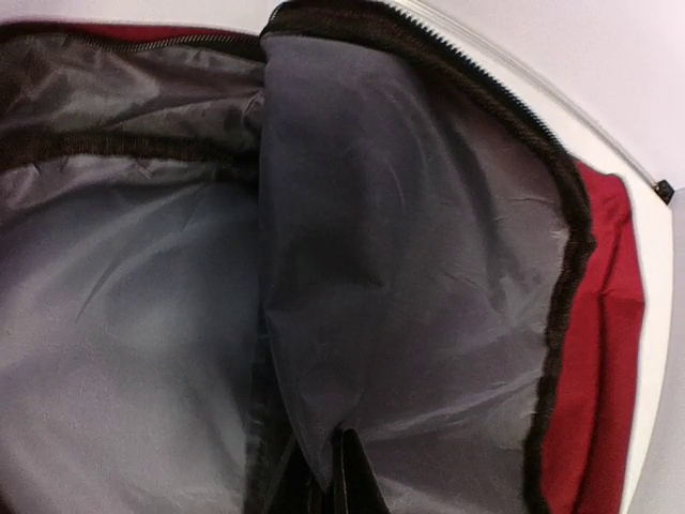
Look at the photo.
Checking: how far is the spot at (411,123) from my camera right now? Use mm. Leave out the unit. 165
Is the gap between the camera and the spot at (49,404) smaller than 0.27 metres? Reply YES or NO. YES
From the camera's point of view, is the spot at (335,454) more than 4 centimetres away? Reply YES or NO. YES
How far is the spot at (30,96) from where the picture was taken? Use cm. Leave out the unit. 14.1
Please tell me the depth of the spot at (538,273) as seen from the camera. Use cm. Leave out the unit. 19.2
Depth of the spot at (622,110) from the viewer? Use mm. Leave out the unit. 281
